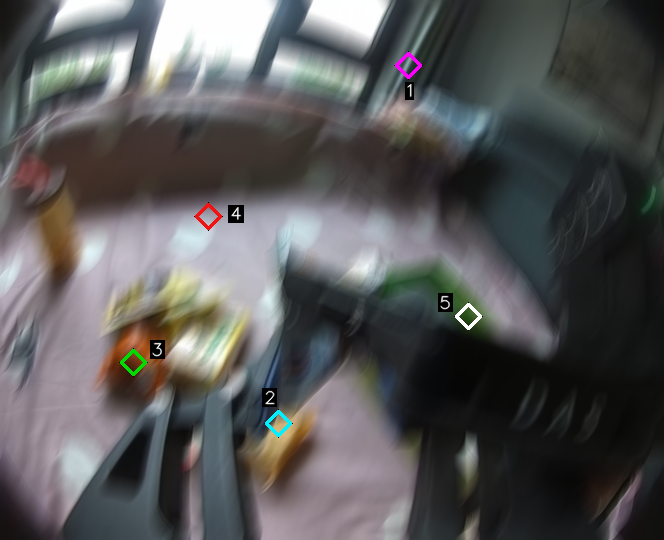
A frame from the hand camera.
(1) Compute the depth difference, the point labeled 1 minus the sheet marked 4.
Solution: 53.6 cm
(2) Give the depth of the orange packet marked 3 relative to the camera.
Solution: 16.9 cm
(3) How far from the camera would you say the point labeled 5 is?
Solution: 33.0 cm
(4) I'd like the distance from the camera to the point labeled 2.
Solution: 19.4 cm
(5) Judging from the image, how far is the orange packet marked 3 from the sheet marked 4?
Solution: 30.7 cm
